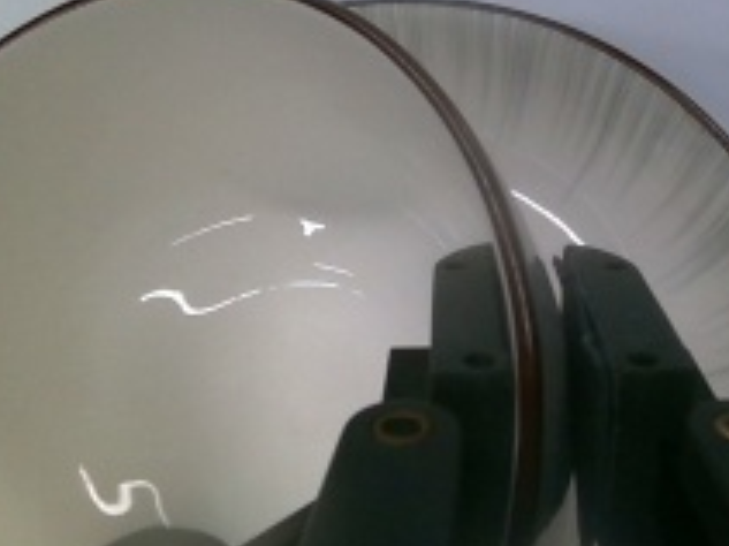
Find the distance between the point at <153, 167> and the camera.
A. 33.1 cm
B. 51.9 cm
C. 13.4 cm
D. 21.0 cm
C
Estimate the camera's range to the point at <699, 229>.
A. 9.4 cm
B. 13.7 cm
B
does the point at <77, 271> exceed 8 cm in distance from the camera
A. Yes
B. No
A
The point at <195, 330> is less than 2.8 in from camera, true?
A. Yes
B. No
B
